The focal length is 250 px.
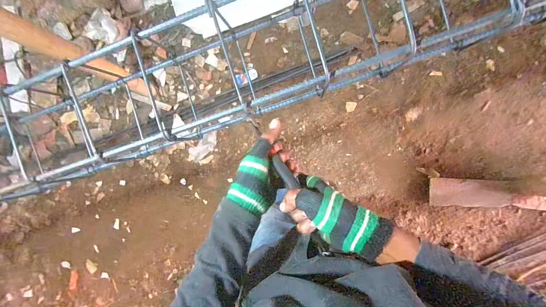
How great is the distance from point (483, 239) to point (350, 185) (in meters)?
0.637

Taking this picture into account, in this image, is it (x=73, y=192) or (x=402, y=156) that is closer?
(x=402, y=156)

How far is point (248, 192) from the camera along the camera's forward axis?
1.205 ft

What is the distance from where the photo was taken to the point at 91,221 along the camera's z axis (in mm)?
1535

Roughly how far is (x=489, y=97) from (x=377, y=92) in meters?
0.494

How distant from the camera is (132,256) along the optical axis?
149.1 centimetres

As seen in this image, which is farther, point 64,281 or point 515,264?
point 64,281

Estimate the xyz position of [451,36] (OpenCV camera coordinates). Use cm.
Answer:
(87.6, -57.7, 122.9)

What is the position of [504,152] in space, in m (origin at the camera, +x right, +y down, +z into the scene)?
(1.041, -0.005, 1.127)

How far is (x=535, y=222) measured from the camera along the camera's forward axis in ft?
3.745

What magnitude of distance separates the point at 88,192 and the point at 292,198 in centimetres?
164.9

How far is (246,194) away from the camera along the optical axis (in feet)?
1.204

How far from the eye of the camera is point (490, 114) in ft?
3.772

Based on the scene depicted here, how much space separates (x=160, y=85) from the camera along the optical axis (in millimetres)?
1446

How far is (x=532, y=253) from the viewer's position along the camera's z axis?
1134 millimetres

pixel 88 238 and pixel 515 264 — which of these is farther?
pixel 88 238

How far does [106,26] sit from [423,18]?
1692 millimetres

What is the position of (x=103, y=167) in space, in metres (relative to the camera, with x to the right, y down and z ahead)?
(-0.449, 0.037, 0.665)

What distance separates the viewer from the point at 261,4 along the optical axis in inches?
49.05

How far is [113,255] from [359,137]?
1583 mm

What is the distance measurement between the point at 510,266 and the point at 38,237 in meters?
2.627
